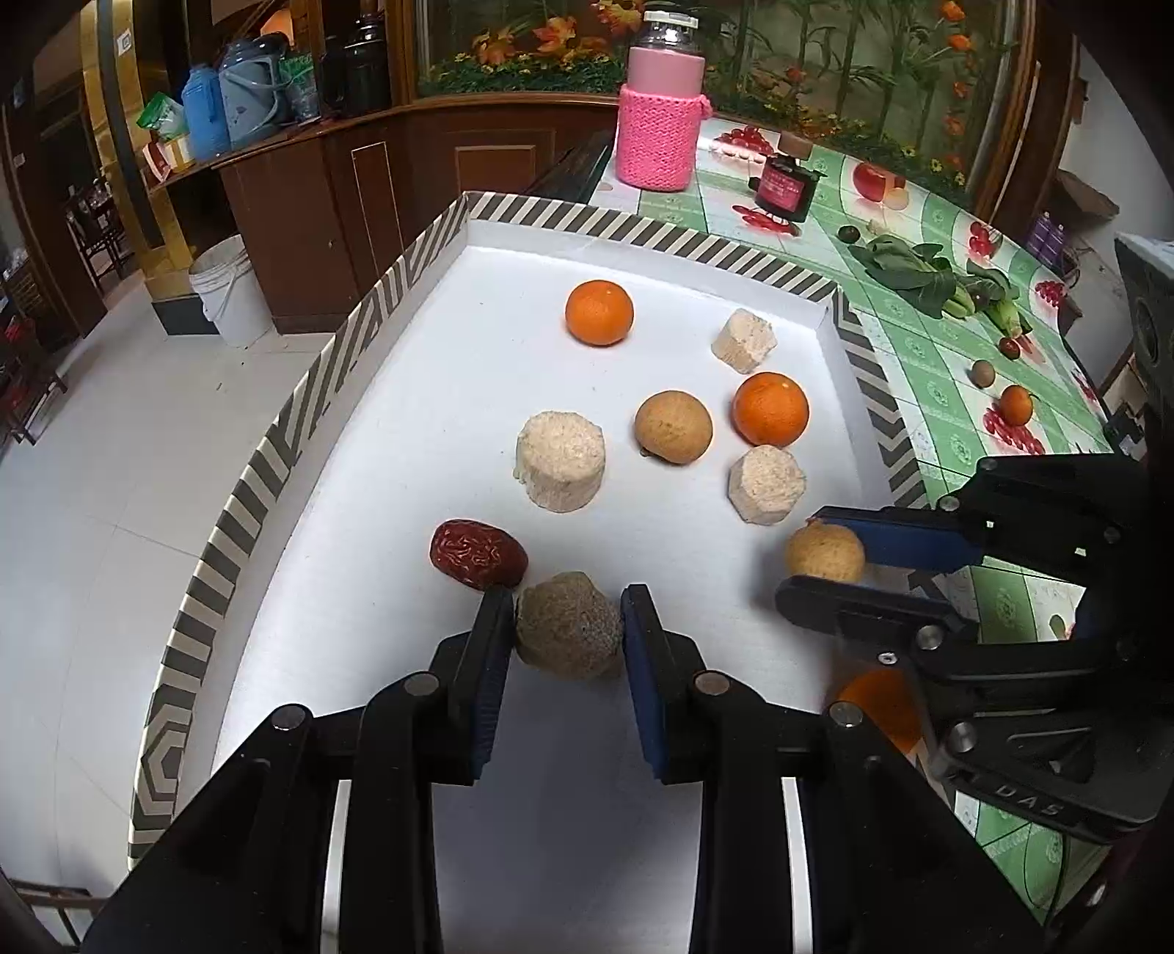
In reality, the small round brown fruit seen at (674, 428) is 28 mm wide.
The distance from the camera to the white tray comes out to 94 mm.
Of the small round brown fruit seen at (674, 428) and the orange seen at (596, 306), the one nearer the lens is the small round brown fruit.
